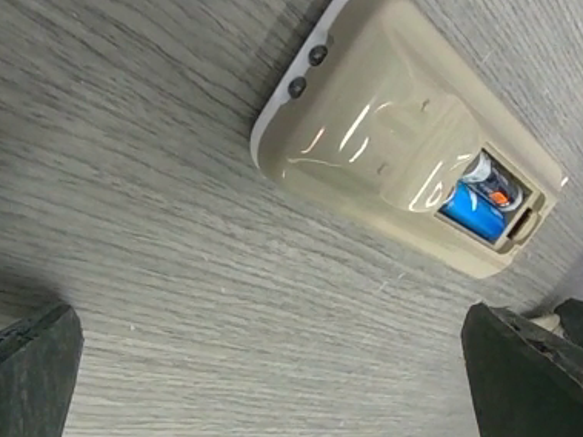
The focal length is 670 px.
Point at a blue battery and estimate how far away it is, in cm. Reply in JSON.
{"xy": [468, 213], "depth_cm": 19.5}
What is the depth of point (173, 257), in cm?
16.1
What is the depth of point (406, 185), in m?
0.162
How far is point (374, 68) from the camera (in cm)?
13.6
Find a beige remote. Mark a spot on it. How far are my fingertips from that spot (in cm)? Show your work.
Where the fingertips would meet: at (278, 323), depth ≈ 14.9 cm
Beige remote: at (379, 125), depth ≈ 14.4 cm
Forward = object depth - fingertip depth = 14.4 - 14.9 = -0.5 cm
Right of the fingertips ≈ 2.2 cm
Down from the fingertips ≈ -4.3 cm
Distance = √(forward² + right² + down²) = √((-0.5)² + 2.2² + (-4.3)²) = 4.9 cm
